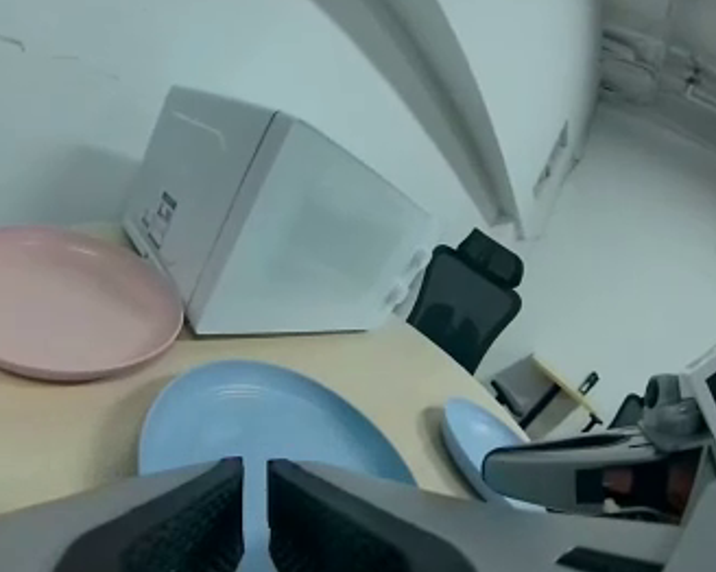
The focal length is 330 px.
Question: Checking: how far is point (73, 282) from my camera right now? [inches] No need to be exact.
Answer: 10 inches.

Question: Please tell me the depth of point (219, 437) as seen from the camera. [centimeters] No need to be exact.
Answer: 23 centimeters.

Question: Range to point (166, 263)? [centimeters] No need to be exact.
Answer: 34 centimeters.

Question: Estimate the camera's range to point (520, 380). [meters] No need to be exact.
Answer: 2.81 meters.

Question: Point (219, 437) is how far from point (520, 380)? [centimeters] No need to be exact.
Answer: 307 centimeters.

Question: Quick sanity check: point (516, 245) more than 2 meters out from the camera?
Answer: Yes.

